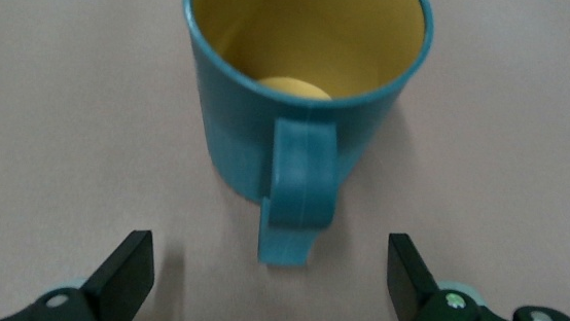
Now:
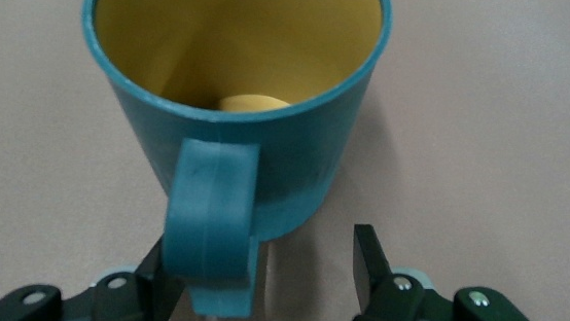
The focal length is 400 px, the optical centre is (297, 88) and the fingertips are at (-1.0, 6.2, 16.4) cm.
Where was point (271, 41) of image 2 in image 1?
[306, 29]
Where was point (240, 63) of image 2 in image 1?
[274, 47]
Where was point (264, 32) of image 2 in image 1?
[302, 22]
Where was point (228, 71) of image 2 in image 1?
[263, 54]
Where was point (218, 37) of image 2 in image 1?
[261, 25]
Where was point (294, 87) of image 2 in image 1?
[324, 73]
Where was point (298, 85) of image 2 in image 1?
[328, 71]
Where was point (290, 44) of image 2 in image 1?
[324, 33]
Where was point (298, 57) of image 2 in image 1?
[331, 43]
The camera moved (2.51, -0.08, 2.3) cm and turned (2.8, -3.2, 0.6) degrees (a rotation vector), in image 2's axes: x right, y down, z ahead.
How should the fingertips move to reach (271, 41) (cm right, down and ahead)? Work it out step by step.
Match in image 1: (306, 29)
Lens distortion: small
Without the rotation = (306, 29) rotated by (-2.8, 3.2, -0.6) degrees = (328, 49)
Parallax in x = 328 - 271 = 57 px
Pixels from centre = 328 - 297 = 31 px
Depth = (focal length · move right - pixels from centre · move ahead) / parallax = (400 · 2.51 - 31 · 2.3) / 57 = (1004 - 71.3) / 57 = 932.7 / 57 = 16.4 cm
Right of the camera = (x - centre x) · depth / focal length = (271 - 297) · 16.4 / 400 = -1.1 cm
Down from the camera = (y - centre y) · depth / focal length = (41 - 88) · 16.4 / 400 = -1.9 cm
From the fingertips = (right, down, depth) - fingertips = (-1.1, -1.9, 16.4) - (-1.0, 6.2, 16.4) = (-0.1, -8.1, 0.0) cm
Would the fingertips close on that exact spot? no
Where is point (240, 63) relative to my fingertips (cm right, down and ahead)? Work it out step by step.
Match in image 1: (274, 47)
Lens distortion: small
Without the rotation = (274, 47) rotated by (-2.8, 3.2, -0.6) degrees = (296, 67)
Parallax in x = 296 - 240 = 56 px
Pixels from centre = 296 - 297 = -1 px
Depth = (focal length · move right - pixels from centre · move ahead) / parallax = (400 · 2.51 - (-1) · 2.3) / 56 = (1004 - (-2.3)) / 56 = 1006.3 / 56 = 18.0 cm
Right of the camera = (x - centre x) · depth / focal length = (240 - 297) · 18.0 / 400 = -2.6 cm
Down from the camera = (y - centre y) · depth / focal length = (63 - 88) · 18.0 / 400 = -1.1 cm
From the fingertips = (right, down, depth) - fingertips = (-2.6, -1.1, 18.0) - (-1.0, 6.2, 16.4) = (-1.6, -7.3, 1.6) cm
Would the fingertips close on that exact spot? no
